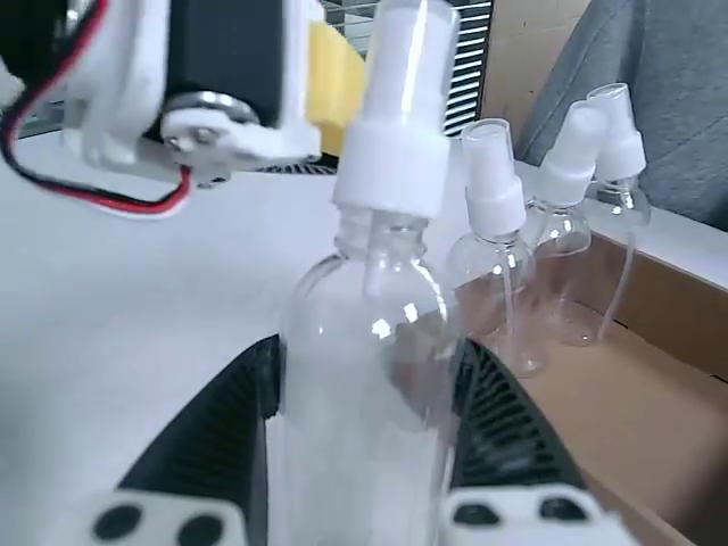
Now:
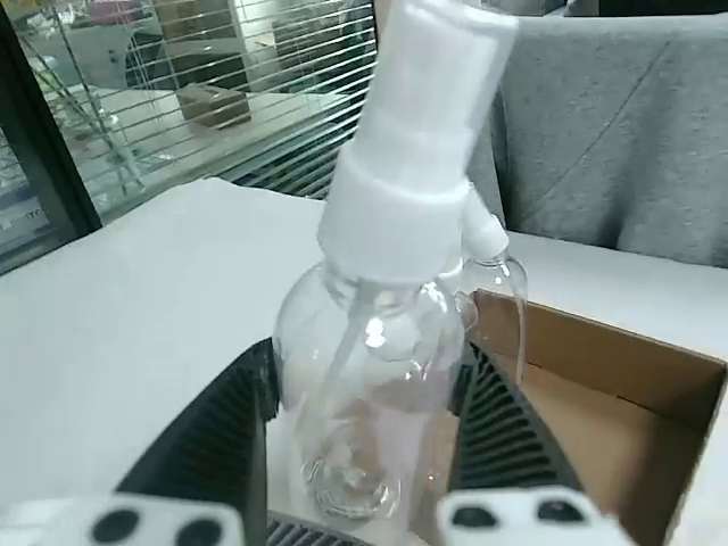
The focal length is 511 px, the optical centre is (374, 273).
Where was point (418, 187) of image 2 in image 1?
moved
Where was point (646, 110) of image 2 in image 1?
out of view
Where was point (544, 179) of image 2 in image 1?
[666, 138]
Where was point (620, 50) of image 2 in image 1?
out of view
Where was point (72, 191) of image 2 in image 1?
hidden
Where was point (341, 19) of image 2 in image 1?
out of view
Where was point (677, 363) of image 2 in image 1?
out of view
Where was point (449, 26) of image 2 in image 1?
moved
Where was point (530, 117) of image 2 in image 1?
[672, 63]
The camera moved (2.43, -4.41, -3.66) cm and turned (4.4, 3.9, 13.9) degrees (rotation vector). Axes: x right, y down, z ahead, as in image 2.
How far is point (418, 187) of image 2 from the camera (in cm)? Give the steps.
Match in image 1: it moved, so can't triangulate
Depth by eye ≈ 8.8 cm
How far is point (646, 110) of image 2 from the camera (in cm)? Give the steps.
Match in image 1: out of view, so can't triangulate
Depth by eye ≈ 42.4 cm
